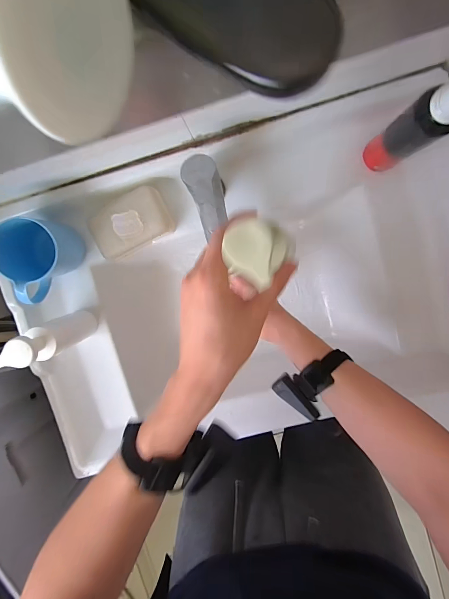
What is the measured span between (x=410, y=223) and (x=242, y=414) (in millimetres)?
404

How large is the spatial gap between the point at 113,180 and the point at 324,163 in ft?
1.059

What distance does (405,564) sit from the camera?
0.429 metres

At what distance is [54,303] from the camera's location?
0.539 m

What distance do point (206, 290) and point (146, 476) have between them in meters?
0.164

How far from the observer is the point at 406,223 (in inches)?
18.91

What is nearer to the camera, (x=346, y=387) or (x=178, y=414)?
(x=178, y=414)

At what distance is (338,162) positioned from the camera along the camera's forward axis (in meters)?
0.485

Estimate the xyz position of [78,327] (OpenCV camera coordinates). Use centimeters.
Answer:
(-23.4, 4.4, 52.6)

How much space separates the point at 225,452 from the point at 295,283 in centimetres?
39.0

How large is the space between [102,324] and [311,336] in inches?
13.69

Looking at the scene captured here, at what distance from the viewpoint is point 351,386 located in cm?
39.8

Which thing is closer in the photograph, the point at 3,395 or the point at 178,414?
the point at 178,414

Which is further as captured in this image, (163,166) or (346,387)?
(163,166)

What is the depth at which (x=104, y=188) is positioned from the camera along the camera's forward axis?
47.8cm

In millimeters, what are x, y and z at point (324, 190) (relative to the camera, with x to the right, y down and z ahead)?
(165, -179, 513)

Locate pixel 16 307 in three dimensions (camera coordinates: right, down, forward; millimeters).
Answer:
(-326, 12, 514)

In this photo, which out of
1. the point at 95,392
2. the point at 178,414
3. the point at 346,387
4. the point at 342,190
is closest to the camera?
the point at 178,414

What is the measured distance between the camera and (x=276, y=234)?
10.70 inches

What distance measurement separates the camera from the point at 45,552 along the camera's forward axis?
0.289 meters

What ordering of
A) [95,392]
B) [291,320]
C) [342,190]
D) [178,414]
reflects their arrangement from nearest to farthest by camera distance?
[178,414] → [291,320] → [342,190] → [95,392]

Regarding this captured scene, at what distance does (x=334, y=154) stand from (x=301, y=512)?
0.530 meters

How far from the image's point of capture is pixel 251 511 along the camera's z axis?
1.620ft
